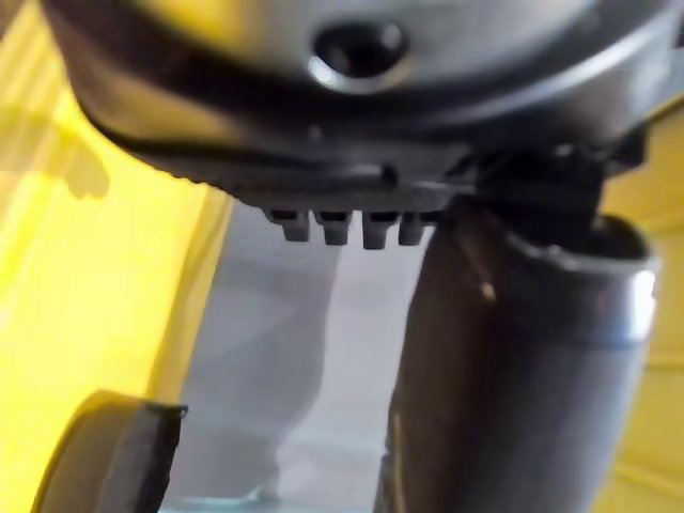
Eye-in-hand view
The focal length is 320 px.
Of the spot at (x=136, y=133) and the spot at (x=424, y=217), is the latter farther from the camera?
yes

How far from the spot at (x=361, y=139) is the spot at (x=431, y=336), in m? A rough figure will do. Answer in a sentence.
Going straight from the spot at (x=431, y=336) to the spot at (x=361, y=139) covers 0.03 m.

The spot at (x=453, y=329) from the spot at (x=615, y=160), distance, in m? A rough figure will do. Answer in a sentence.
As the crow flies, the spot at (x=453, y=329) to the spot at (x=615, y=160) is 0.04 m.

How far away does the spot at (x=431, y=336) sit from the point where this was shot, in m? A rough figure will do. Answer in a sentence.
The range from the camera to the spot at (x=431, y=336) is 0.06 m.

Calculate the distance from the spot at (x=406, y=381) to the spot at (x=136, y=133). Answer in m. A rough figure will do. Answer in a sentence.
Going straight from the spot at (x=406, y=381) to the spot at (x=136, y=133) covers 0.06 m.

